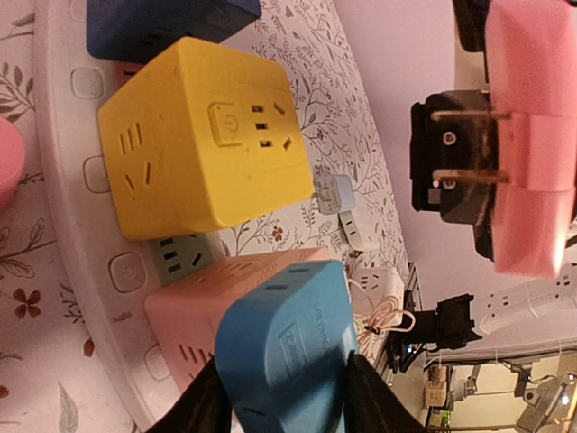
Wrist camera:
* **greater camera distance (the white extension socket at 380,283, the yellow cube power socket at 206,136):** white extension socket
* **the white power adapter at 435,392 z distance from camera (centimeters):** 66.5
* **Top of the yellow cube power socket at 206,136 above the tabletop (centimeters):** 9.2
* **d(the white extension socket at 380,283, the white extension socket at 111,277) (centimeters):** 28.8
